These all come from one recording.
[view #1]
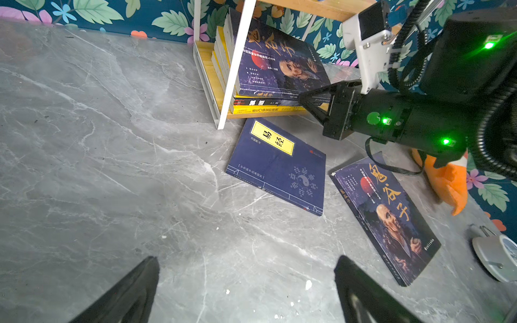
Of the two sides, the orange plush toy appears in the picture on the right.
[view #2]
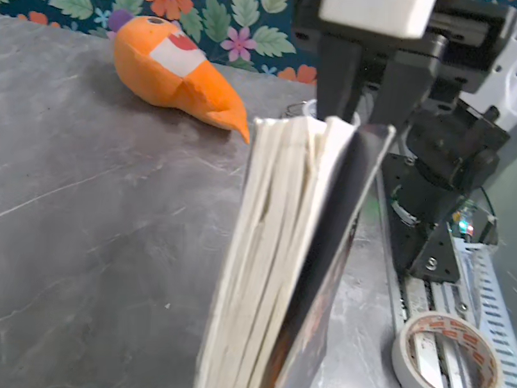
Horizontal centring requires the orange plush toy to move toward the right.
